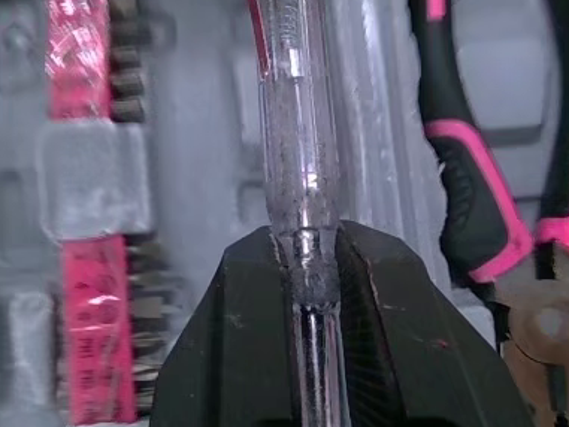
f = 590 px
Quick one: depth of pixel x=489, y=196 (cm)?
15.1

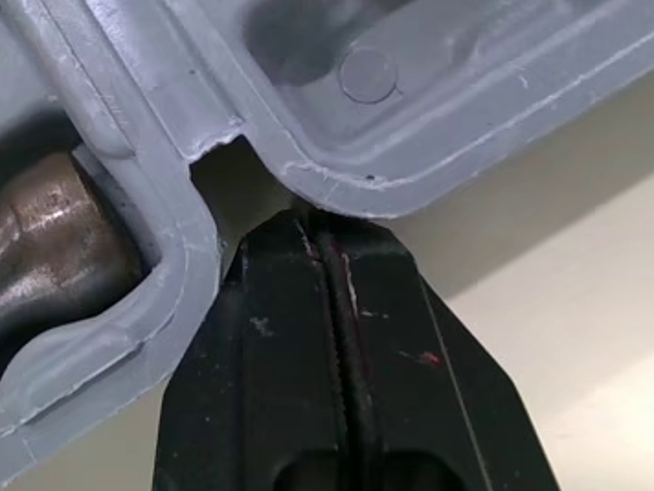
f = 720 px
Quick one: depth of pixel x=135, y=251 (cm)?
8.2

